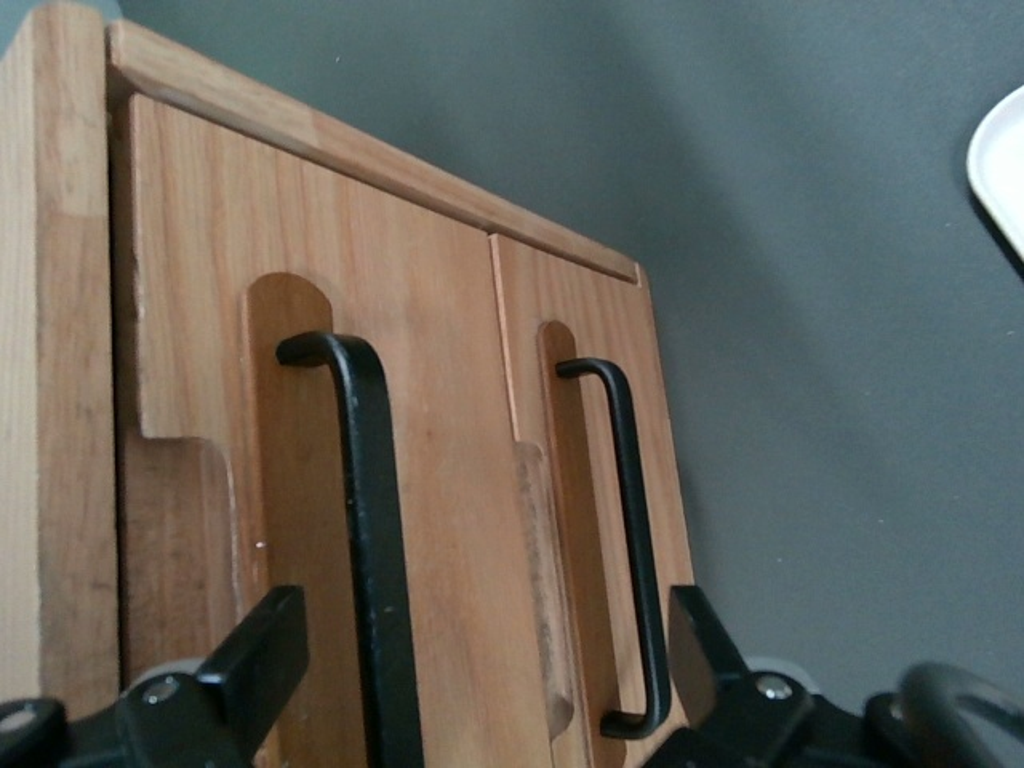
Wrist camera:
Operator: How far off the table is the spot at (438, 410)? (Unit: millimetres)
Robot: 213
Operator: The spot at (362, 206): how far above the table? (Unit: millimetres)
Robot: 238
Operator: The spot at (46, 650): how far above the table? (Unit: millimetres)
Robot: 331
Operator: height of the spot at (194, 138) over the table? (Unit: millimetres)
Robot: 294
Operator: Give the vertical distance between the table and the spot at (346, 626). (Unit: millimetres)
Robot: 264
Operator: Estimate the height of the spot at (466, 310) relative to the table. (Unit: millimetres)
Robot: 190
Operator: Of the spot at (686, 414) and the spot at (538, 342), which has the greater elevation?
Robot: spot at (538, 342)
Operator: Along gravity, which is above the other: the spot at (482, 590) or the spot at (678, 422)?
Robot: spot at (482, 590)
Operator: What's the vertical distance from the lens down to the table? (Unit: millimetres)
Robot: 377
